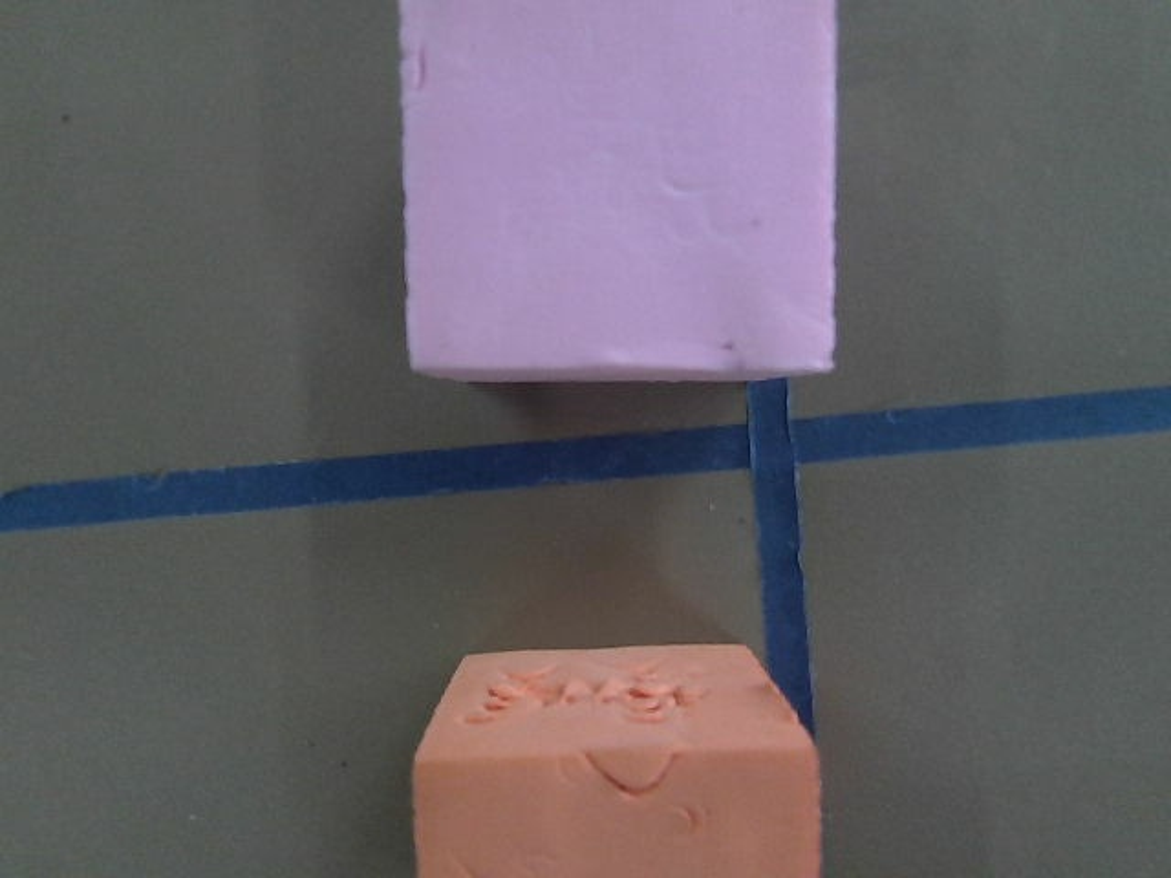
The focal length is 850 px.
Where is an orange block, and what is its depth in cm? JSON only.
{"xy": [615, 760], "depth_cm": 11.9}
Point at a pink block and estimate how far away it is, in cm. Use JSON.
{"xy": [619, 183], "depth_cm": 12.2}
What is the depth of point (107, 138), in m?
0.178
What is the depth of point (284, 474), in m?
0.182
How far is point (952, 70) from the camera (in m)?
0.180
